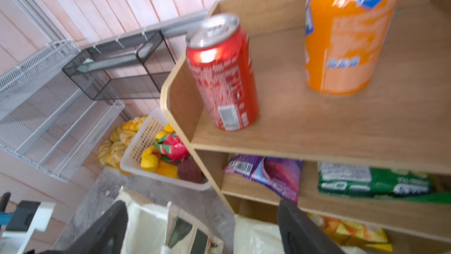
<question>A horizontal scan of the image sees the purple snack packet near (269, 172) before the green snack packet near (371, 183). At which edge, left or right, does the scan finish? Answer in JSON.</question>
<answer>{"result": "right"}</answer>
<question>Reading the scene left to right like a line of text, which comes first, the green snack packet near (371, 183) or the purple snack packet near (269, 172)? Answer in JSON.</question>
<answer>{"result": "the purple snack packet"}</answer>
